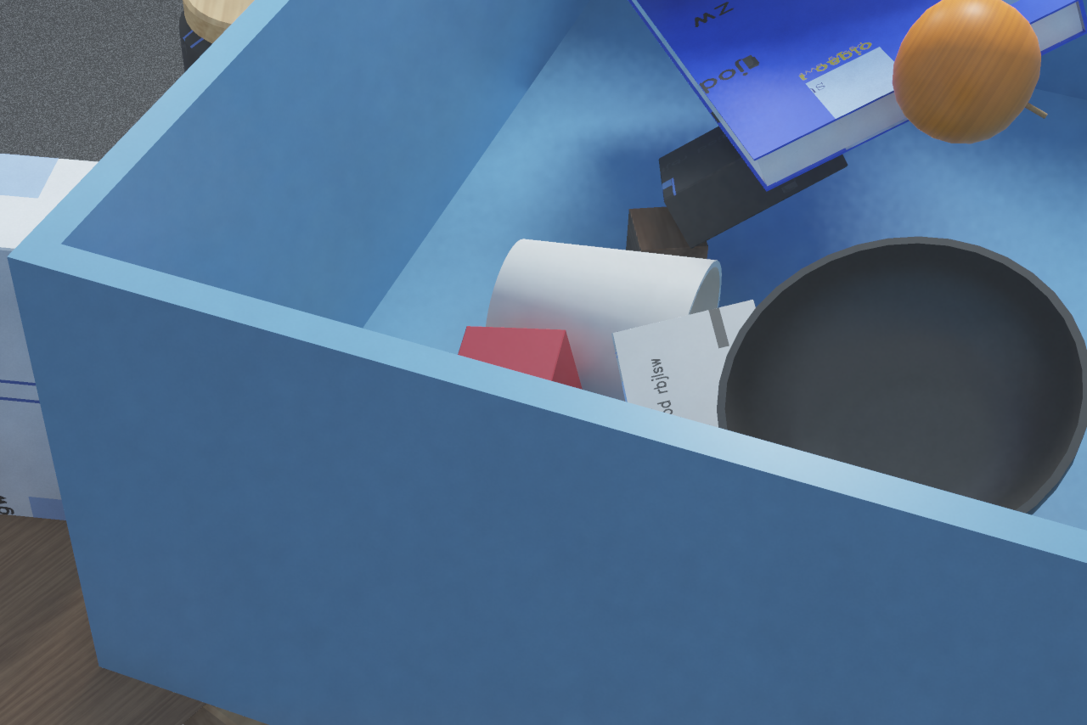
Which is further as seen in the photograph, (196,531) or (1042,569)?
(196,531)

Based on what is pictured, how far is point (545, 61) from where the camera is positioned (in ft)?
3.540

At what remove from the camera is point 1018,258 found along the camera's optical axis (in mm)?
955

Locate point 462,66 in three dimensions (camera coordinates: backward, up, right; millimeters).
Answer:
(-937, 156, -43)

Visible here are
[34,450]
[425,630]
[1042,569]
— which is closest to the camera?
[1042,569]

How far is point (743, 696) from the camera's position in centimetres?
60.0

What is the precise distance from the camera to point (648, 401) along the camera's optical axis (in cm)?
71.9

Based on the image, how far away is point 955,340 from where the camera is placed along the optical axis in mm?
649

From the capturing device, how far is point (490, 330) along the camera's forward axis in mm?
782

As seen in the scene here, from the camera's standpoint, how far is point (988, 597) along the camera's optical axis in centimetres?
52.9

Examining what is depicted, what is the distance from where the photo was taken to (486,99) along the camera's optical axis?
989mm

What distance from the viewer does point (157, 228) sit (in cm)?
66.1

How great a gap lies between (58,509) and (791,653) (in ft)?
1.214

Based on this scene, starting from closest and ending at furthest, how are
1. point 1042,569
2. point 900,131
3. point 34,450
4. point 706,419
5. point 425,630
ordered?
point 1042,569, point 425,630, point 706,419, point 34,450, point 900,131

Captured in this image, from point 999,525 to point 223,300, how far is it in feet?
0.834

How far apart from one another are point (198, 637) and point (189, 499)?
82 millimetres

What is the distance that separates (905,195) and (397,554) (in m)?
0.479

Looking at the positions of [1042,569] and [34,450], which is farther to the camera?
[34,450]

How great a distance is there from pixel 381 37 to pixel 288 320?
0.283 meters

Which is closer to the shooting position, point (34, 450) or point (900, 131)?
point (34, 450)

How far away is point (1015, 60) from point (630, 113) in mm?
342

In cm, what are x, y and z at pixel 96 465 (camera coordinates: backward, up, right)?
(-65.0, -3.8, -16.4)

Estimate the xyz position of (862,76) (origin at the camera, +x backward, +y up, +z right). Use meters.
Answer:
(-0.813, 0.131, 0.146)
